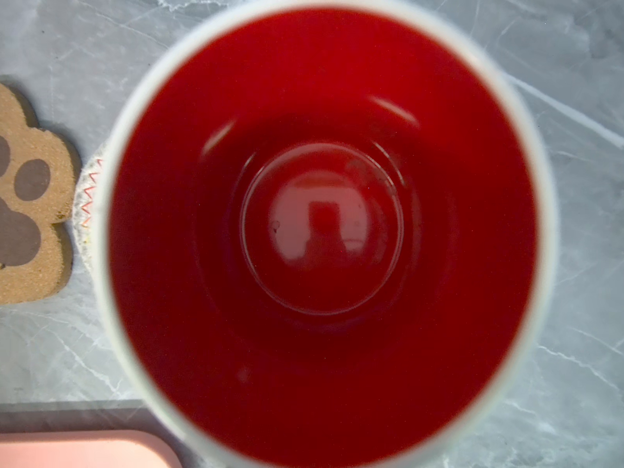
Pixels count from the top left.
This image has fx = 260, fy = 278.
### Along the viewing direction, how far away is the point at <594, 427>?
Approx. 6.0 in

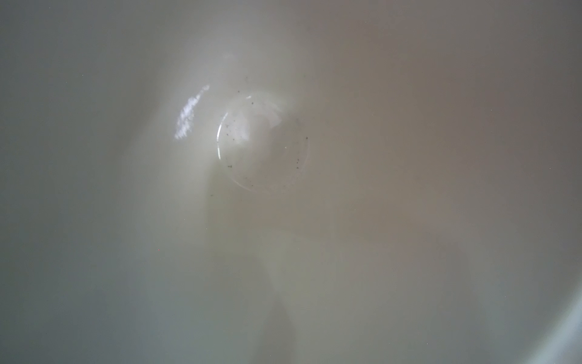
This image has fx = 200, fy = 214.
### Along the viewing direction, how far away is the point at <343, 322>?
Approx. 3.8 in

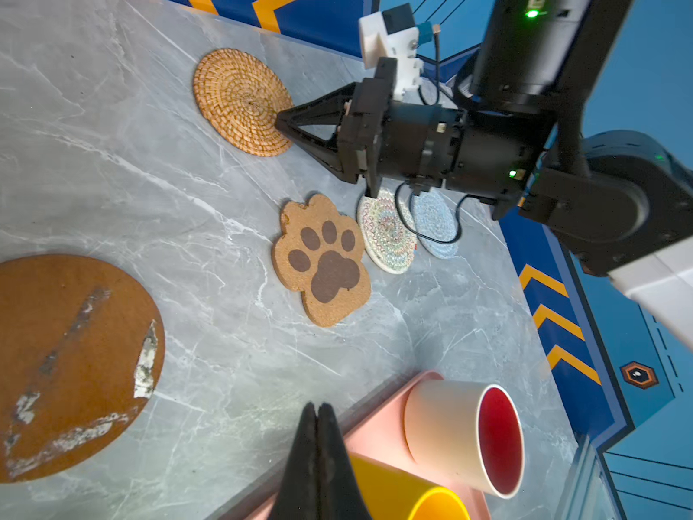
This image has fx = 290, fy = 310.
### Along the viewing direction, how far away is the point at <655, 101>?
Approx. 19.7 in

